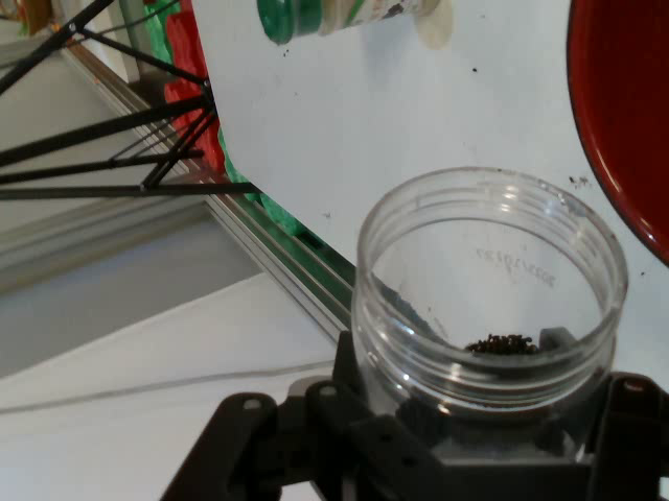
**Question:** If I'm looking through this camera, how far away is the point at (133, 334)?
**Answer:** 918 mm.

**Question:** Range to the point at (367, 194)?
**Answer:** 550 mm.

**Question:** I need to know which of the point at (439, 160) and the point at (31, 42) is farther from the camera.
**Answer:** The point at (31, 42).

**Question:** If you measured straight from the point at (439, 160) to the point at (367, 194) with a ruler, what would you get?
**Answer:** 124 mm.

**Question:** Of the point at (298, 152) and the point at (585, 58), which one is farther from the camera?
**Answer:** The point at (298, 152).

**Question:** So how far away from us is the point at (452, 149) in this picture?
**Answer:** 419 mm.

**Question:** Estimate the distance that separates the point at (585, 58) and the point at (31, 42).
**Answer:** 2247 mm.

